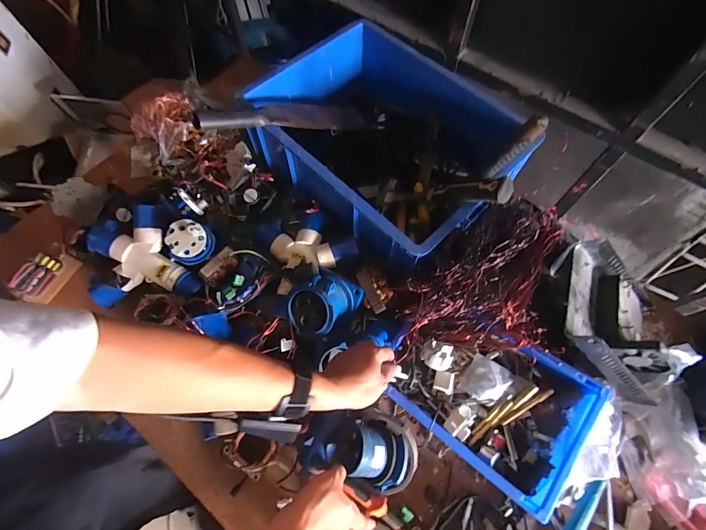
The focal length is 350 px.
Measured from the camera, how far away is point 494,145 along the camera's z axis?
705 mm

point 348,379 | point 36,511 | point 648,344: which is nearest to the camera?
point 348,379

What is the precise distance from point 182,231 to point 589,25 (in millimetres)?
1114

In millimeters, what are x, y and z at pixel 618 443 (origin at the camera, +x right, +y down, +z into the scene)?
(402, 271, 536)

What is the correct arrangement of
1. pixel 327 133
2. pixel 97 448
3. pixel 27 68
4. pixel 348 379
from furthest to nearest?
pixel 27 68
pixel 327 133
pixel 97 448
pixel 348 379

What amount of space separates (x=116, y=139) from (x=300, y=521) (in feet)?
4.335

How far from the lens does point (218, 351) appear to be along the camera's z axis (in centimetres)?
32.1

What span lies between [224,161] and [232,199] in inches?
4.17

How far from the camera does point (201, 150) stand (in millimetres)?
800

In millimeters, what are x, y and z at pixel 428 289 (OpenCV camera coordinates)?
(123, 40, 576)

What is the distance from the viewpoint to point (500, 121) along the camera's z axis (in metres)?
0.668

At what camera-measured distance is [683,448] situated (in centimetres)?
54.7

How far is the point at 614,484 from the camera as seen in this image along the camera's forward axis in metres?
0.591

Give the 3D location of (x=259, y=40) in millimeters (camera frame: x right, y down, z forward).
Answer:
(-373, -889, 1402)

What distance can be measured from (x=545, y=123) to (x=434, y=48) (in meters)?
0.361

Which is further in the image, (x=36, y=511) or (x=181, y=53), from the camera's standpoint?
(x=181, y=53)

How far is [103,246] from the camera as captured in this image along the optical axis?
2.121 ft

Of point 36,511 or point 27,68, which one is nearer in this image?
point 36,511

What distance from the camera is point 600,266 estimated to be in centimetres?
61.2

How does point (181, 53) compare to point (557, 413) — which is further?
point (181, 53)

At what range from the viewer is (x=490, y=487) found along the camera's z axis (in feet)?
1.891

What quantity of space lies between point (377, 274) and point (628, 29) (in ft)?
3.104

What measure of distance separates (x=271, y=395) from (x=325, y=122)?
22.05 inches
